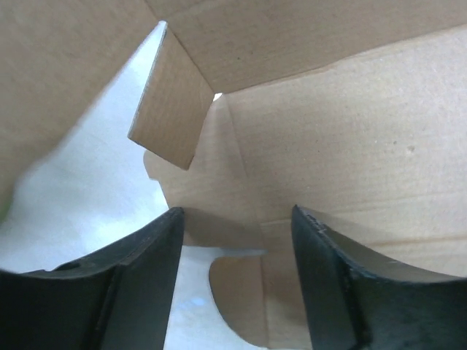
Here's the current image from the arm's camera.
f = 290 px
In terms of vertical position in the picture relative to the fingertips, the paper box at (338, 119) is further up.
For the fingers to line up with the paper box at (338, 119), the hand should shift 5.0 centimetres right.
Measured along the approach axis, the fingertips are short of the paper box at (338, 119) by 3.2 centimetres.
